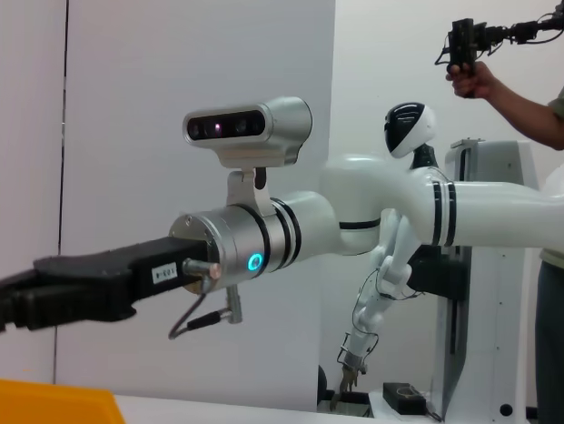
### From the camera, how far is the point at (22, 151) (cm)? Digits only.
75

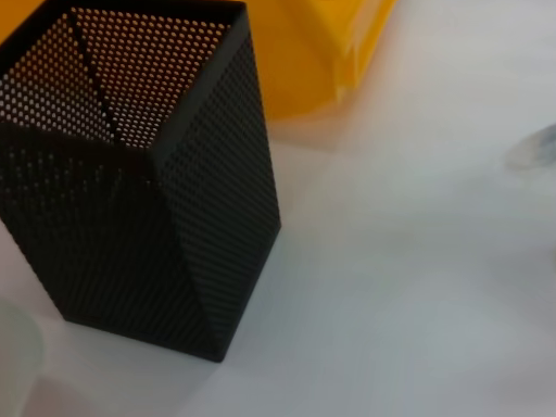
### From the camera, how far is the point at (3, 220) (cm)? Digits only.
22

